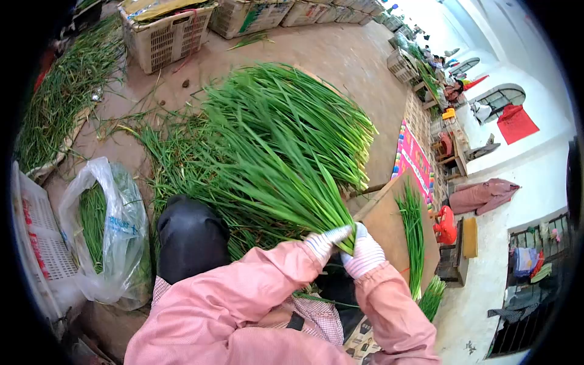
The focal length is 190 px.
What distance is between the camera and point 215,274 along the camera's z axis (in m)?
0.25

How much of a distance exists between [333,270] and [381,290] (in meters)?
0.31

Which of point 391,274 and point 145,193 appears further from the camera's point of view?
point 145,193

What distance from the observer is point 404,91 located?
2255mm

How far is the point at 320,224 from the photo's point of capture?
1.142 ft

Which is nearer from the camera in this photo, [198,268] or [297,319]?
[198,268]

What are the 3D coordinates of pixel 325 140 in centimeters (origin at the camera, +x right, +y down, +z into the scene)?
(8.1, -12.3, 51.5)

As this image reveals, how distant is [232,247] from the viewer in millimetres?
495

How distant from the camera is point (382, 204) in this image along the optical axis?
596mm

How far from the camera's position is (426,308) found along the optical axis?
1116 mm

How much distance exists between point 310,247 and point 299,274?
0.173 feet

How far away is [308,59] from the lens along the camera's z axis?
124.3 centimetres

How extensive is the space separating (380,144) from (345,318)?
134.1 cm

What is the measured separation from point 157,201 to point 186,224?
1.567 feet

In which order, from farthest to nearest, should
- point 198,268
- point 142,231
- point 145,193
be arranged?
1. point 145,193
2. point 142,231
3. point 198,268

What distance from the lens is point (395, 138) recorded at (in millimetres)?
1527

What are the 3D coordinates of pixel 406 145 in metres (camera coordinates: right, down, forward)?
(1.110, -0.386, 1.647)

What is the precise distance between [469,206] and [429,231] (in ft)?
5.74

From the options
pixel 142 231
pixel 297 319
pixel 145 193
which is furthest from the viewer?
pixel 145 193

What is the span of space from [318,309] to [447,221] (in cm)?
142.2

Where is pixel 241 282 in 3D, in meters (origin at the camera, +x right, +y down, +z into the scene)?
(-0.089, 0.158, 0.259)

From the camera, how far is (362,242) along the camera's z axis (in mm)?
338

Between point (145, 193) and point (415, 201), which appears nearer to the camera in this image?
point (145, 193)
